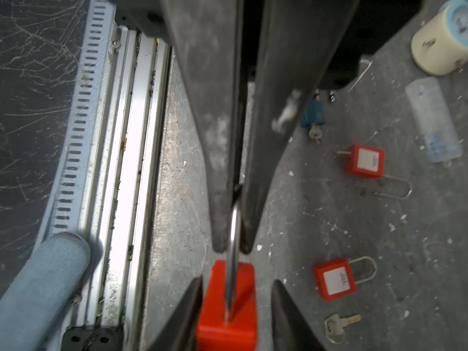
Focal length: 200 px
distance, fingertips to the loose silver key at (340, 324): 271 mm
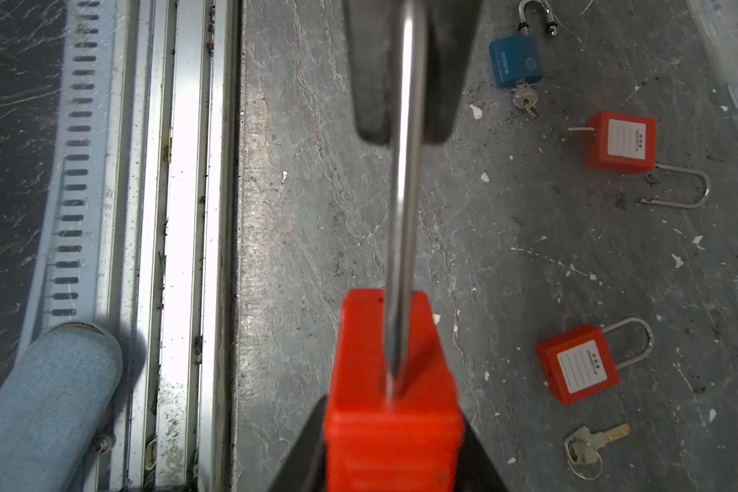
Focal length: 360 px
distance, fingertips to the blue padlock at (515, 60): 274 mm
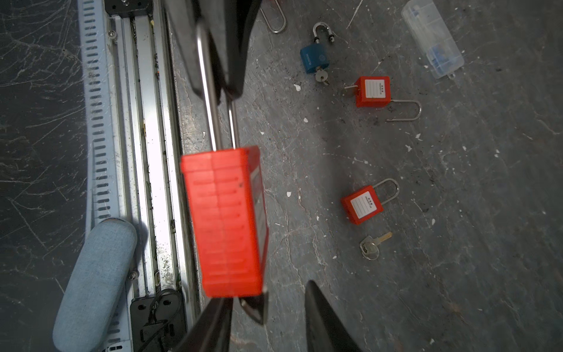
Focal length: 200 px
distance, fingertips to the blue padlock at (315, 61): 314 mm
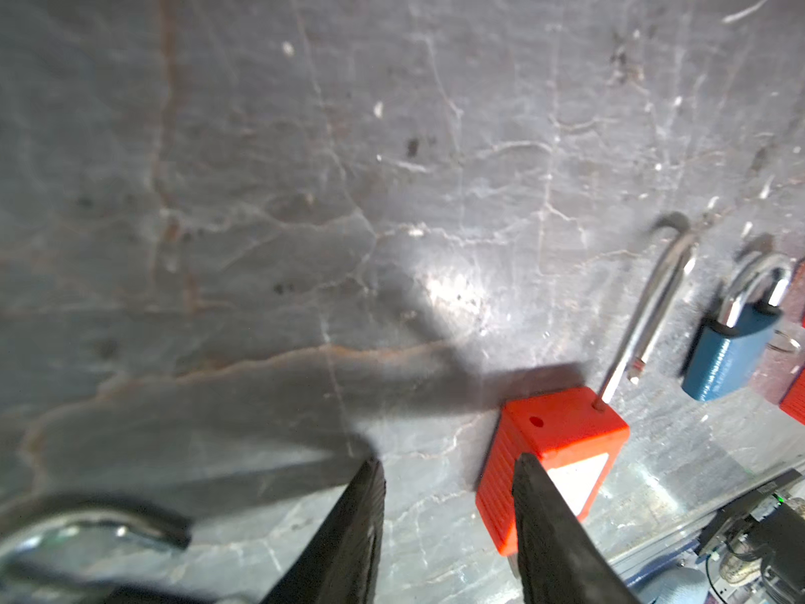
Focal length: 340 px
distance, fingertips to the red padlock at (557, 434): 35 mm
